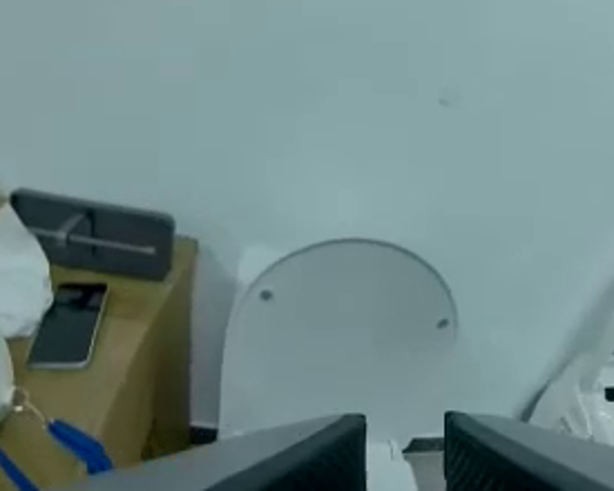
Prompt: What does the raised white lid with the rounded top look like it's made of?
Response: Smooth white plastic

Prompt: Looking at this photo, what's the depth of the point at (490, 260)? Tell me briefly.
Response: Roughly 721 millimeters.

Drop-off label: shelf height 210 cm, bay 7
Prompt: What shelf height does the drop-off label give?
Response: The label gives a shelf height of 210 cm.

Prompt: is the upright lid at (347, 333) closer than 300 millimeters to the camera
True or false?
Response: False.

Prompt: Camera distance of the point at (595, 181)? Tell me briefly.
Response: Somewhere near 639 millimeters.

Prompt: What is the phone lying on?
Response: The phone is lying on top of the brown box-like surface on the left.

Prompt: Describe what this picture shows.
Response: A raised white lid with a rounded top stands against a pale wall, with a phone and other items on a brown surface to the left and dark gripper fingers at the bottom.

